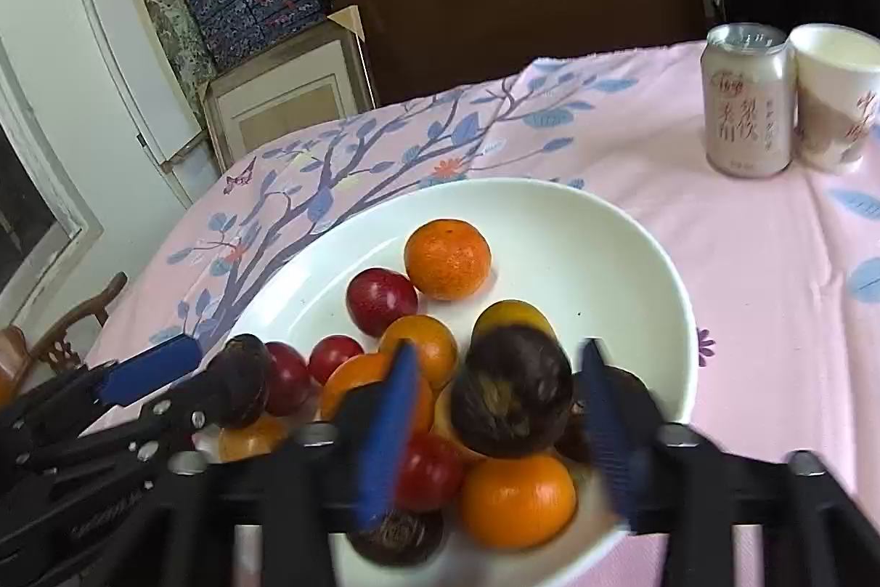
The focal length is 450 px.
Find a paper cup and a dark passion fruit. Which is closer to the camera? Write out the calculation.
Paper cup: at (842, 65), depth ≈ 18.8 cm
Dark passion fruit: at (511, 396), depth ≈ 10.5 cm
Compare the depths: 10.5 < 18.8
Closer: dark passion fruit
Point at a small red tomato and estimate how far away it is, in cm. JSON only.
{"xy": [430, 478], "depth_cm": 13.1}
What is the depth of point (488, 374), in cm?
10.9
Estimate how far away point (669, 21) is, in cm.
88.4
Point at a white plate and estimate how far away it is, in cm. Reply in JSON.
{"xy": [568, 255], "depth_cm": 24.4}
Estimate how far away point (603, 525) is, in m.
0.119
